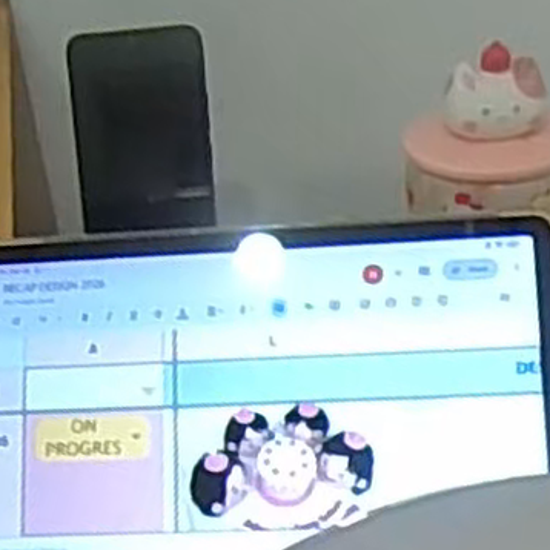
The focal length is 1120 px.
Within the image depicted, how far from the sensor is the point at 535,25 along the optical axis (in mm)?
765

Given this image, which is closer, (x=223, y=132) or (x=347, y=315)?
(x=347, y=315)

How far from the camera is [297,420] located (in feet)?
1.481

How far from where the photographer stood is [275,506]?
445 millimetres

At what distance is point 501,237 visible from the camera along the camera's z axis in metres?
0.462

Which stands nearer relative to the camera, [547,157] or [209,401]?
[209,401]

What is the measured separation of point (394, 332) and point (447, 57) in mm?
337

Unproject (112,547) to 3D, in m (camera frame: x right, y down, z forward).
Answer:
(-0.066, 0.111, 0.449)

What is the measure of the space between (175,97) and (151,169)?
0.043m

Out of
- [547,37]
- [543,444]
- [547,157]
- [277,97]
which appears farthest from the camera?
[547,37]

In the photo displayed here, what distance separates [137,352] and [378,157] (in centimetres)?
30.2

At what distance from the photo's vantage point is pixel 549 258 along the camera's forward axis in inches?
17.86

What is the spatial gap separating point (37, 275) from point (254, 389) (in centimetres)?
10.6

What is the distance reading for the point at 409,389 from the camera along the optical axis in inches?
17.73

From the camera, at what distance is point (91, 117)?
63.0 centimetres

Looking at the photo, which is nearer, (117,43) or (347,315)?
(347,315)

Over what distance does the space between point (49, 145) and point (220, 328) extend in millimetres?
305

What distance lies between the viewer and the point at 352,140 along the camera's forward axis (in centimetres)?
70.9

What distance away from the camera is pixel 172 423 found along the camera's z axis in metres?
0.456

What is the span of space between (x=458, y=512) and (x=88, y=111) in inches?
15.18

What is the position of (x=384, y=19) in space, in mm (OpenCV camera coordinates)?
(68, -159, 723)

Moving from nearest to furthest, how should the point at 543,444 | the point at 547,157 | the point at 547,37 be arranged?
the point at 543,444
the point at 547,157
the point at 547,37

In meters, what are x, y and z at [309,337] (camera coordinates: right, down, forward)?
(0.014, 0.026, 0.459)
